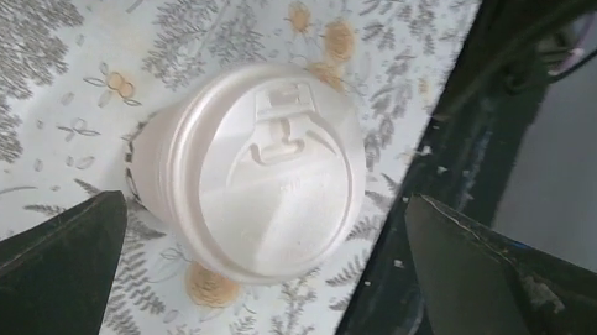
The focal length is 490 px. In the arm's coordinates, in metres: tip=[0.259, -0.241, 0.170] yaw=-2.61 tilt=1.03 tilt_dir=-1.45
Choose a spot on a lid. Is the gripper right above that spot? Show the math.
Lid: at (282, 184)
Going straight down, the gripper lands at: (225, 199)
Gap right in the image ≈ 0.024 m
Gap up in the image ≈ 0.005 m
Image right, in the arm's axes = (cos(yaw), sin(yaw)) = (cos(-2.61), sin(-2.61)) = (-0.862, -0.507)
Image up, in the arm's axes = (-sin(yaw), cos(yaw)) = (0.507, -0.862)
Move = gap right · image right + gap up · image up = 0.024 · (-0.862, -0.507) + 0.005 · (0.507, -0.862) = (-0.018, -0.016) m
Target = tip + move = (0.259, -0.241) + (-0.018, -0.016) = (0.241, -0.257) m
Distance to move = √((-0.018)² + (-0.016)²) = 0.024 m
Lined up (within 0.02 m)? 0.024 ≥ 0.02, so no
